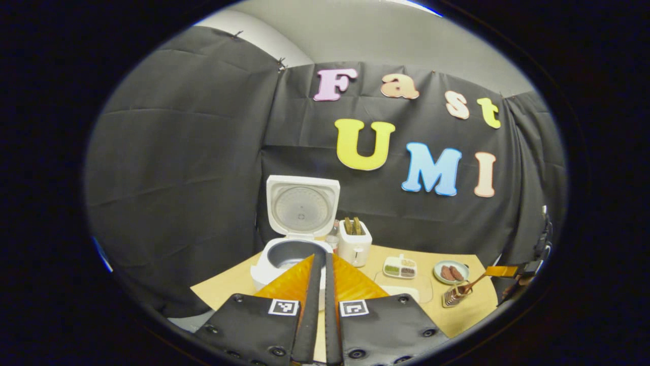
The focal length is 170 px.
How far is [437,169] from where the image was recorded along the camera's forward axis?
772mm

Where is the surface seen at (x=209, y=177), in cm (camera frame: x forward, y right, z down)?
(74.4, -65.0, -5.9)

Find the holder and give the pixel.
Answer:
(453, 296)

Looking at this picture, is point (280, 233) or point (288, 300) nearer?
point (288, 300)

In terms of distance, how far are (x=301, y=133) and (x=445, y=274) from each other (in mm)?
1239

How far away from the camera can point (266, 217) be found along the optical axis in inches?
43.94

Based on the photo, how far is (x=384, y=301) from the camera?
60 mm

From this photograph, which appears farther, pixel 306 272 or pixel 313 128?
pixel 313 128

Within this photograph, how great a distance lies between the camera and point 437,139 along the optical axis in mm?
745

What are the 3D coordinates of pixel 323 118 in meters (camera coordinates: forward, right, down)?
(0.973, -0.016, -0.504)

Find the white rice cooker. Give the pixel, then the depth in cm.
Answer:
[284, 264], 54.4 cm

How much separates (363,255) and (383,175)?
0.516 metres

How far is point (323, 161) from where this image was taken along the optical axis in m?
0.988

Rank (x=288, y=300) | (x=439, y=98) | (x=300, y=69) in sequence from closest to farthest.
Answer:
(x=288, y=300), (x=439, y=98), (x=300, y=69)

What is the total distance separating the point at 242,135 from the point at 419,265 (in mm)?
1336

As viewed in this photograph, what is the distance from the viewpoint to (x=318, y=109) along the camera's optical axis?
98.0 cm

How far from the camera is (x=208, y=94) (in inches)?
22.79

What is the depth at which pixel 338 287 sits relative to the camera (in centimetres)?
8.5

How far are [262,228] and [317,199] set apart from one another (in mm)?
783
